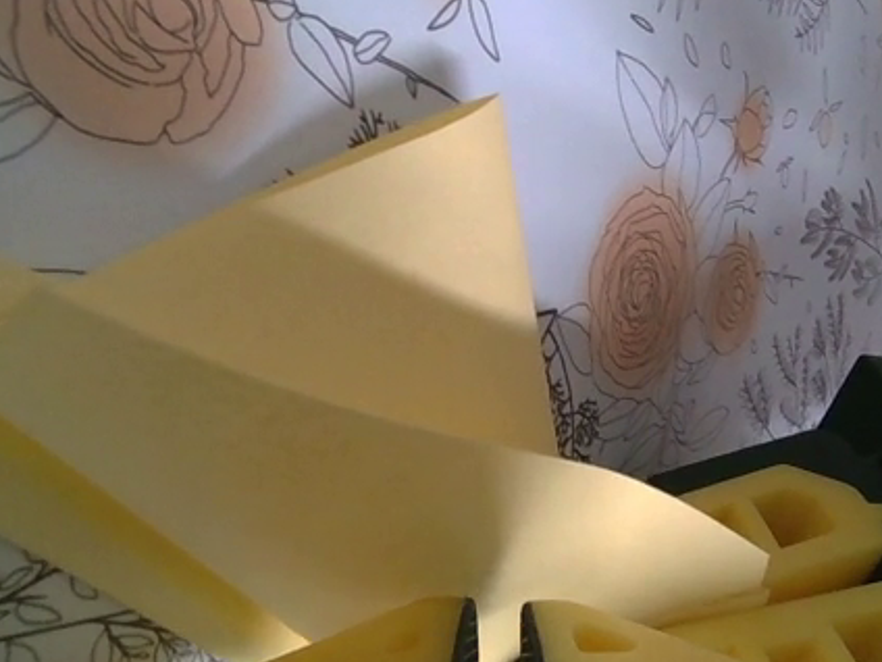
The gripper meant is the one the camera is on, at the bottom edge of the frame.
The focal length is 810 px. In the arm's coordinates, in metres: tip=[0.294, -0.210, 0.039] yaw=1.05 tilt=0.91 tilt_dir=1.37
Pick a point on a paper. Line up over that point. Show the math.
Paper: at (292, 348)
Going straight down, the gripper lands at: (462, 618)
Offset right in the image: about -0.009 m
Offset up in the image: about 0.033 m
Image right, in the arm's axes = (cos(yaw), sin(yaw)) = (cos(1.05), sin(1.05)) = (0.498, 0.867)
Image up, in the arm's axes = (-sin(yaw), cos(yaw)) = (-0.867, 0.498)
Move = offset right * image right + offset up * image up = -0.009 * (0.498, 0.867) + 0.033 * (-0.867, 0.498) = (-0.033, 0.009) m
Target = tip + move = (0.294, -0.210) + (-0.033, 0.009) = (0.261, -0.201) m
Distance to move = sqrt((-0.033)^2 + 0.009^2) = 0.034 m
Lined up to begin with (within 0.02 m)? 0.034 >= 0.02, so no
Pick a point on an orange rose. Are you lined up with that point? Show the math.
Orange rose: at (641, 269)
Going straight down, the gripper lands at: (462, 618)
Offset right in the image: about 0.073 m
Offset up in the image: about 0.034 m
Image right, in the arm's axes = (cos(yaw), sin(yaw)) = (cos(1.05), sin(1.05)) = (0.498, 0.867)
Image up, in the arm's axes = (-sin(yaw), cos(yaw)) = (-0.867, 0.498)
Move = offset right * image right + offset up * image up = 0.073 * (0.498, 0.867) + 0.034 * (-0.867, 0.498) = (0.007, 0.080) m
Target = tip + move = (0.294, -0.210) + (0.007, 0.080) = (0.301, -0.130) m
Distance to move = sqrt(0.007^2 + 0.080^2) = 0.080 m
Lined up (within 0.02 m)? 0.080 >= 0.02, so no
